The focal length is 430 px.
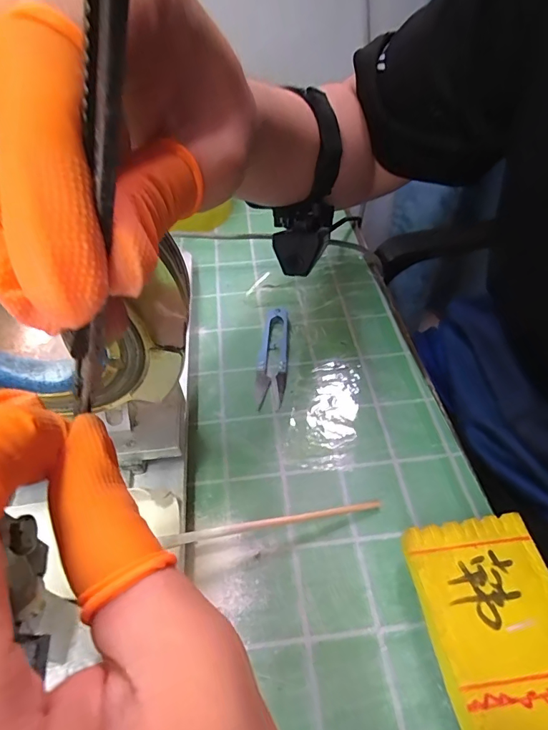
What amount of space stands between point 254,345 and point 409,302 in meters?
0.47

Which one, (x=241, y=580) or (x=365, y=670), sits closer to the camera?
(x=365, y=670)

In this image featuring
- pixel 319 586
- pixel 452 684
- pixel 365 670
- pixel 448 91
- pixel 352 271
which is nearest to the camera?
pixel 452 684

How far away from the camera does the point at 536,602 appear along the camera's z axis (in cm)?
21.2

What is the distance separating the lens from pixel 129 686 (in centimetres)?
8.2

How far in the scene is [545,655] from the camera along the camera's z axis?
19.9 cm

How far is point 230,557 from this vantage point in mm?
254

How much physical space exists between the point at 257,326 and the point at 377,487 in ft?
0.57

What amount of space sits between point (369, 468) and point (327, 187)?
19.6cm

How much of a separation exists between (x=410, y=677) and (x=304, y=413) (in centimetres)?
16.6

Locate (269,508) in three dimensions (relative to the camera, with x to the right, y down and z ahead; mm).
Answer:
(-3, 92, 272)

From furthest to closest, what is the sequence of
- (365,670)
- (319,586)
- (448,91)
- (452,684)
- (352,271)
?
(352,271), (448,91), (319,586), (365,670), (452,684)

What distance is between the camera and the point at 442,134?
0.970 feet

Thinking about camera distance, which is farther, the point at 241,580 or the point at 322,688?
the point at 241,580

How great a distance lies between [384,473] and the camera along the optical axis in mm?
286

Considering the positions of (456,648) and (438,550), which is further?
(438,550)

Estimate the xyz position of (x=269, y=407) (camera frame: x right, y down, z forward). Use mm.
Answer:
(-3, 32, 323)

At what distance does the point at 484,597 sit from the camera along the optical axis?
21.5 cm

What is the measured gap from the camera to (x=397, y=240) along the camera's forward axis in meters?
0.53

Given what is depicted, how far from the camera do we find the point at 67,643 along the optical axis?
20.1 cm

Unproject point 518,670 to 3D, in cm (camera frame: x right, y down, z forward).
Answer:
(11.2, 14.0, 19.5)

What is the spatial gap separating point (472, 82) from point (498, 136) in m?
0.04

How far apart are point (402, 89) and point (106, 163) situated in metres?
0.29
